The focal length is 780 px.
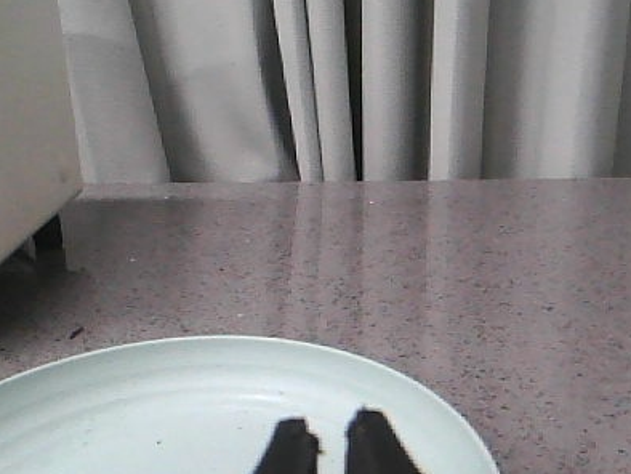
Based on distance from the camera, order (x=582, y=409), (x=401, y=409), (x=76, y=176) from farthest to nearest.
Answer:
(x=76, y=176) > (x=582, y=409) > (x=401, y=409)

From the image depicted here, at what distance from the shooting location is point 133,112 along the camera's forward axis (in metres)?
0.666

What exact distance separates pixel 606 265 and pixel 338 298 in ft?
0.557

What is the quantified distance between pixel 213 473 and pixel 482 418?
11.1 centimetres

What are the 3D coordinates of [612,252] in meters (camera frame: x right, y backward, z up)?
(0.189, -0.494, -0.010)

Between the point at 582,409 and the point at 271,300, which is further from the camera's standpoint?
the point at 271,300

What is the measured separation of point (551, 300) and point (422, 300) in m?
0.071

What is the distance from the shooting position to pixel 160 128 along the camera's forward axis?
2.285 feet

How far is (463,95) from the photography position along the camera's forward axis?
2.177 feet

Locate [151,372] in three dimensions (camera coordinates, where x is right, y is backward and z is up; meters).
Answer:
(-0.067, -0.322, -0.055)

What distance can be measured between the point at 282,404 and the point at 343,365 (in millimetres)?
29

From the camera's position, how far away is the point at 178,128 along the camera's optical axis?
0.704 m

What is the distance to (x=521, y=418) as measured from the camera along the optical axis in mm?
313

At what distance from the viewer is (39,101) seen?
1.520ft

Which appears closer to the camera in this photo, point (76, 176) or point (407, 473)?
point (407, 473)

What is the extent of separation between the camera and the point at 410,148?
0.690 meters

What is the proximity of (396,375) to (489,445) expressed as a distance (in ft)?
0.147

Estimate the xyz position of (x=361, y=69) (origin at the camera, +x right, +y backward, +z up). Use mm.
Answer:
(39, -672, 143)

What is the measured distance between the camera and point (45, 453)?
0.946ft

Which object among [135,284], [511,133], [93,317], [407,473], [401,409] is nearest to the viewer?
[407,473]

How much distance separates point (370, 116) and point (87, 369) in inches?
16.44

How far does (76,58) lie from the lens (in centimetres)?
63.9

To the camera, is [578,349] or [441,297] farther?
[441,297]
